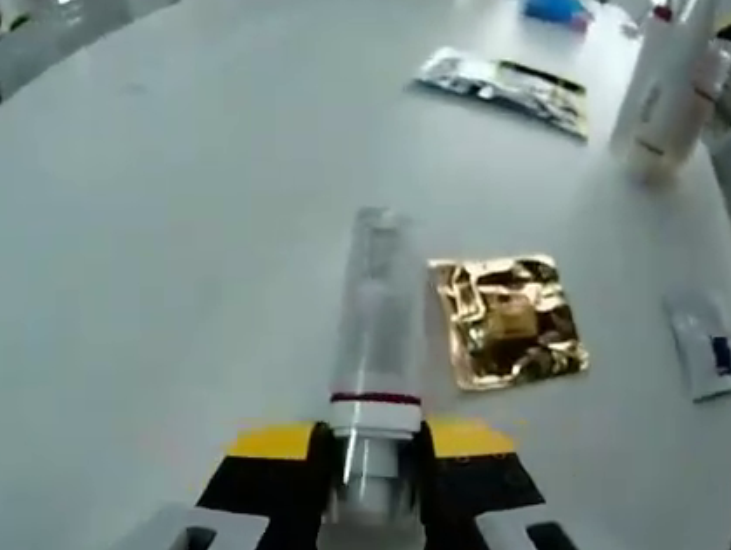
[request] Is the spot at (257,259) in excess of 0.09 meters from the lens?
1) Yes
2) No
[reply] 1) Yes
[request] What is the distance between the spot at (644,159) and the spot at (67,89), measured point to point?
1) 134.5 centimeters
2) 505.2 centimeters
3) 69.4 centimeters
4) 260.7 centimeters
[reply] 3) 69.4 centimeters
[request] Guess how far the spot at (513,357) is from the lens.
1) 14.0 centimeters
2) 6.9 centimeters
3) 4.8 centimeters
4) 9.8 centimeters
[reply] 1) 14.0 centimeters
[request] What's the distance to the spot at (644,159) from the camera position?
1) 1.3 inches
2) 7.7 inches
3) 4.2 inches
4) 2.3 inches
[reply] 2) 7.7 inches
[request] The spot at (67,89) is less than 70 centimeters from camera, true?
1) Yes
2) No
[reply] 1) Yes
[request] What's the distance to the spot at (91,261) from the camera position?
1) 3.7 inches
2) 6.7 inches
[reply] 2) 6.7 inches
